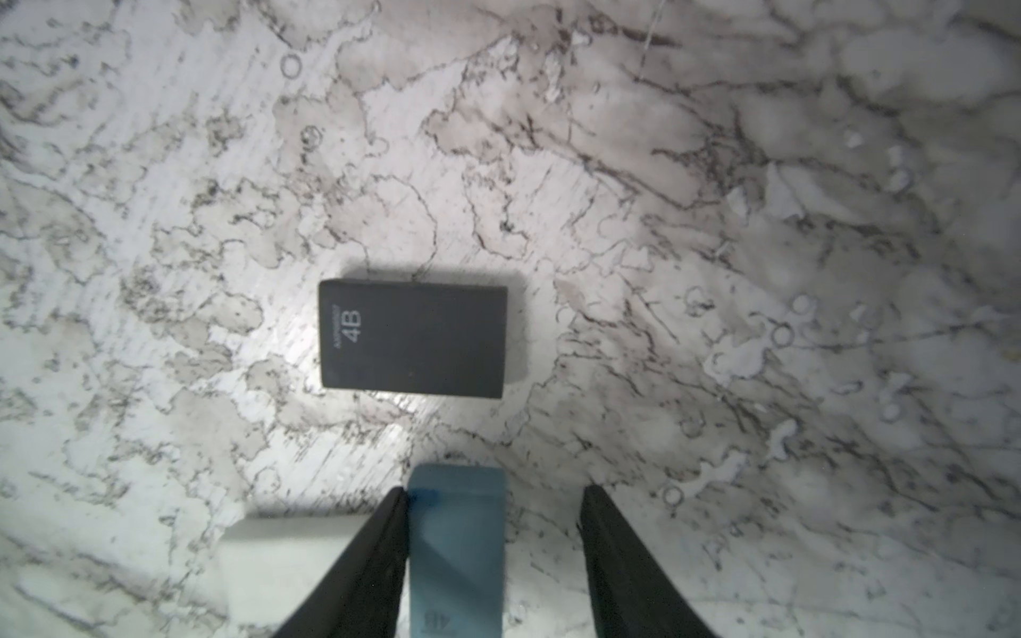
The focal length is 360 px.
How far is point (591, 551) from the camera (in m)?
0.088
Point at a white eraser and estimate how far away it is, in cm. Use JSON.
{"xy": [287, 557], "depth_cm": 9.9}
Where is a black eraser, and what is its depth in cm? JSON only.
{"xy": [413, 338], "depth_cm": 8.9}
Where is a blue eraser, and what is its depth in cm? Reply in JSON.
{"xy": [458, 540], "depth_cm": 8.8}
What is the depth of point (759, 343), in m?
0.092
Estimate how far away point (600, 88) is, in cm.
8.6
